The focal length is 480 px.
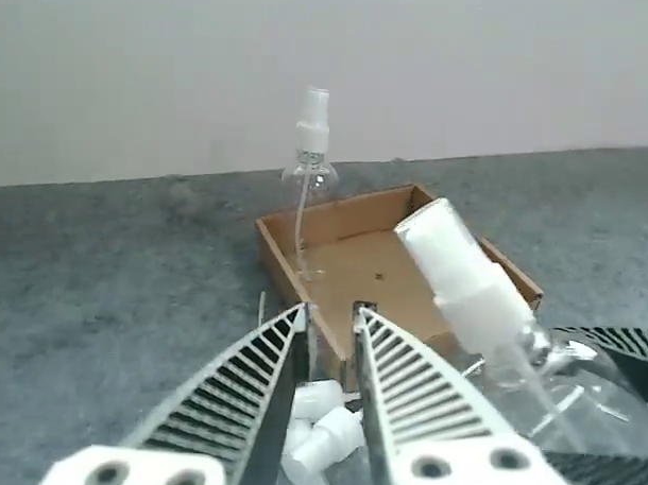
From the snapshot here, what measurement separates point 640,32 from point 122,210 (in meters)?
0.549

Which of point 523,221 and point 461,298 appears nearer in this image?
point 461,298

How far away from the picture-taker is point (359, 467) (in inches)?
10.49

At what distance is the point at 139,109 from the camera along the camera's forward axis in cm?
45.3

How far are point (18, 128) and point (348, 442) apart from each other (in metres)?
0.406

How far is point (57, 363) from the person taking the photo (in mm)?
310

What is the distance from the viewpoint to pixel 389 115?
506mm

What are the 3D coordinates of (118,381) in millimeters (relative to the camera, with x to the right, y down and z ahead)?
(-129, 87, 303)

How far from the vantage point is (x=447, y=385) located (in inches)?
3.67

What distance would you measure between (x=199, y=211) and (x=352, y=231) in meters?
0.143

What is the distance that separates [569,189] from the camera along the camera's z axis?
0.506 meters

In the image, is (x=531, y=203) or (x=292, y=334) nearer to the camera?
(x=292, y=334)

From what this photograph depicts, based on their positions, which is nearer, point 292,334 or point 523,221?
point 292,334

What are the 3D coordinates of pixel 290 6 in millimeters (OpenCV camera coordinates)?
(-29, -205, 418)

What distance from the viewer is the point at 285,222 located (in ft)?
1.224

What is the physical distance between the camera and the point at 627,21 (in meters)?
0.483

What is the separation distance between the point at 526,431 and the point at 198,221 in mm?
350

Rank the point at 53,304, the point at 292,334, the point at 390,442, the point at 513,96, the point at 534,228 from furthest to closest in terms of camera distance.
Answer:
the point at 513,96, the point at 534,228, the point at 53,304, the point at 292,334, the point at 390,442

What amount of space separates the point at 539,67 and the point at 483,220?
0.183 meters

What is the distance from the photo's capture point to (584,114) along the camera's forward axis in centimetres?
54.6

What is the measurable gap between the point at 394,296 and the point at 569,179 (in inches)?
11.19

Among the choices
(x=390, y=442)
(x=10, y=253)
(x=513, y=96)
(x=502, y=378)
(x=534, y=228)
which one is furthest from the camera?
(x=513, y=96)

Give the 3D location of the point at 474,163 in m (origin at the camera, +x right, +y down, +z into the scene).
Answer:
(0.169, -0.089, 0.539)
